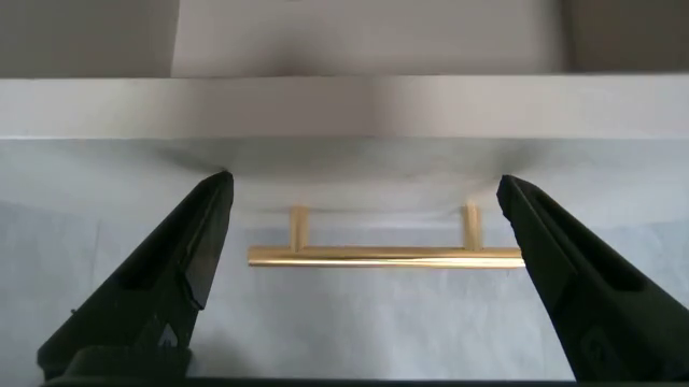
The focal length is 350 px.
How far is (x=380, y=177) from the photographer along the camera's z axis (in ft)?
0.438

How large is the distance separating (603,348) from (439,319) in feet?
0.755

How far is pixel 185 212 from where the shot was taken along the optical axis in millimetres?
104

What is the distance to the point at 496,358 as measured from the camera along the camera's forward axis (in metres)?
0.286

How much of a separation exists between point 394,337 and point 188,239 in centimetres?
24.5

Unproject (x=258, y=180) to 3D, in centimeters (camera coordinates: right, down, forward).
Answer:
(-3.3, -0.5, 13.8)

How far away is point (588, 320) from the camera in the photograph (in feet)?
0.284

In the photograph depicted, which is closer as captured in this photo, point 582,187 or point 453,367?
point 582,187

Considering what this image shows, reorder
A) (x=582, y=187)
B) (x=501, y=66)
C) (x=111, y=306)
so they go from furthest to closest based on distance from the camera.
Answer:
(x=501, y=66)
(x=582, y=187)
(x=111, y=306)

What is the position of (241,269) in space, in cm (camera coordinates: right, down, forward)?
(-9.6, 7.3, 33.3)

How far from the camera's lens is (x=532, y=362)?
0.936ft

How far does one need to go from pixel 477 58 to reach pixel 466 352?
0.234 metres

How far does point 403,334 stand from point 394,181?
8.04 inches

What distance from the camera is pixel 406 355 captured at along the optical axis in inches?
11.53

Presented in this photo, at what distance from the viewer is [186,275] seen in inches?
3.56

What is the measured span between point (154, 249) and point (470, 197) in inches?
4.92

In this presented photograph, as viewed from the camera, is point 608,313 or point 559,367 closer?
point 608,313

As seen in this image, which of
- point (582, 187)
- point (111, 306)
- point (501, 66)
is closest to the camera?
point (111, 306)

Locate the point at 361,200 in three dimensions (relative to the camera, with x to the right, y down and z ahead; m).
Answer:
(0.009, 0.004, 0.166)

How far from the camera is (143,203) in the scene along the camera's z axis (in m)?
0.173

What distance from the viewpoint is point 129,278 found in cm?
8.2

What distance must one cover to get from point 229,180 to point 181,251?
4.1cm

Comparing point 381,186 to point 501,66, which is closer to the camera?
point 381,186
